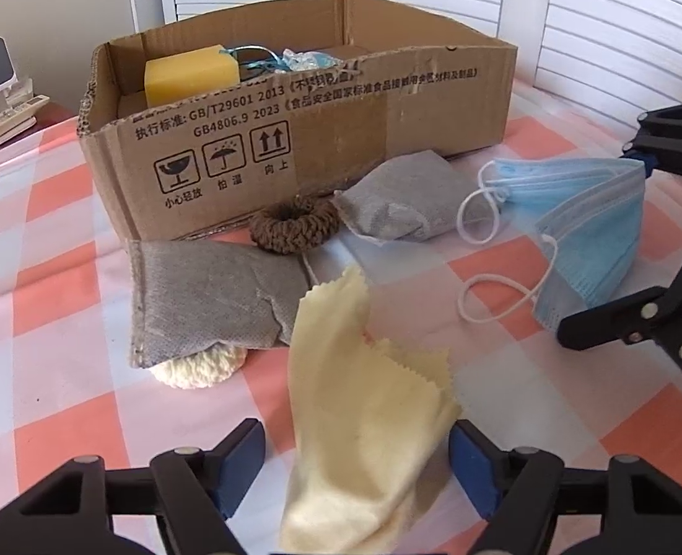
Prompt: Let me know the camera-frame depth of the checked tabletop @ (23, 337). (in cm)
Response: approximately 19.3 cm

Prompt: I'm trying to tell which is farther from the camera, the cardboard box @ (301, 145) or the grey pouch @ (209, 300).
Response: the cardboard box

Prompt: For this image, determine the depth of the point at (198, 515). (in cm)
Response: approximately 6.8 cm

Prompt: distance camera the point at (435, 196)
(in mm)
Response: approximately 229 mm

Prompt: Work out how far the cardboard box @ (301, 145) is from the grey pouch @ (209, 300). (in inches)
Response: approximately 3.9 in

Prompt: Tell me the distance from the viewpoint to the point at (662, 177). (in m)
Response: approximately 0.286 m

